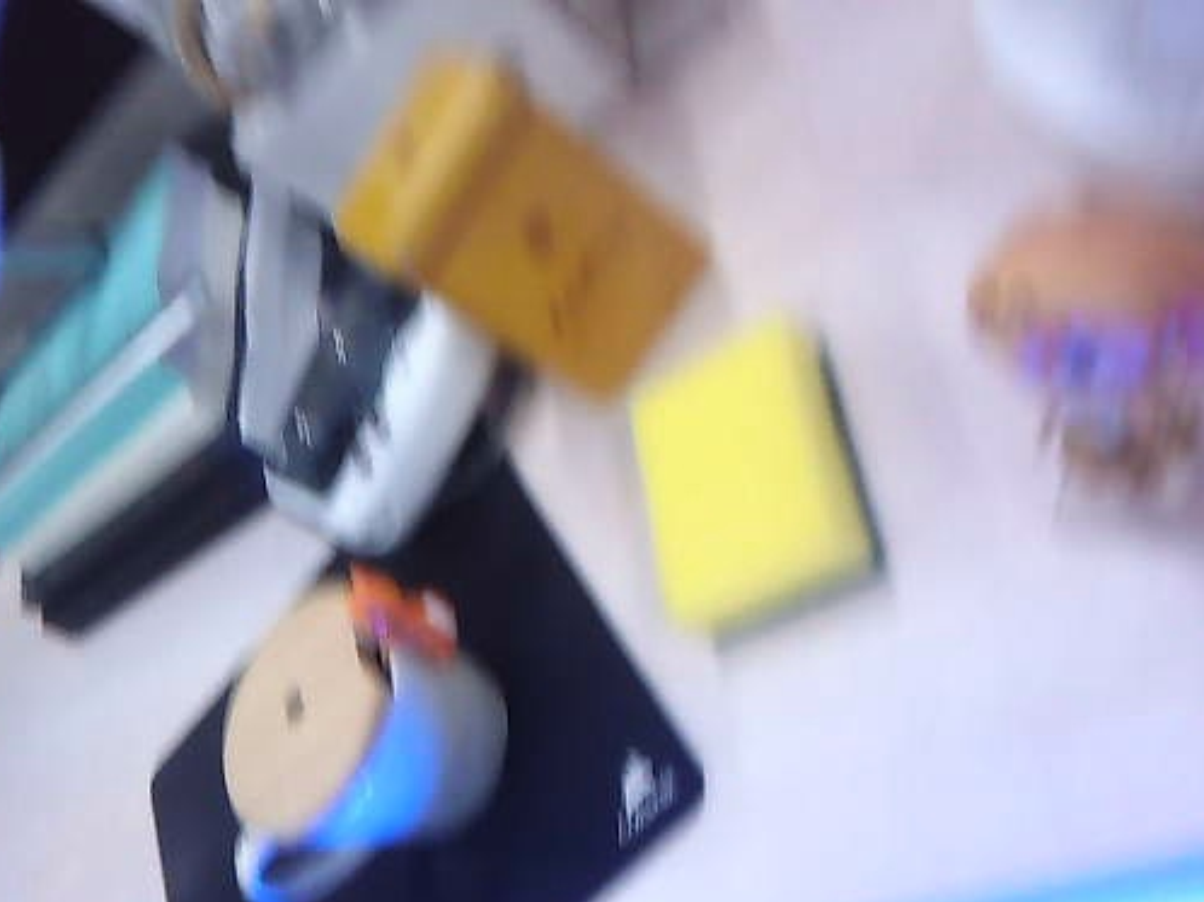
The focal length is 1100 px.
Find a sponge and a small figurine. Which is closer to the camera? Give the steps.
Sponge: at (757, 513), depth ≈ 36.7 cm
Small figurine: at (1113, 303), depth ≈ 24.2 cm
Comparison: 24.2 < 36.7
Answer: small figurine
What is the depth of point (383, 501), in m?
0.506
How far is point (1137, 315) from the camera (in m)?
0.242
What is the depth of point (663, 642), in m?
0.419
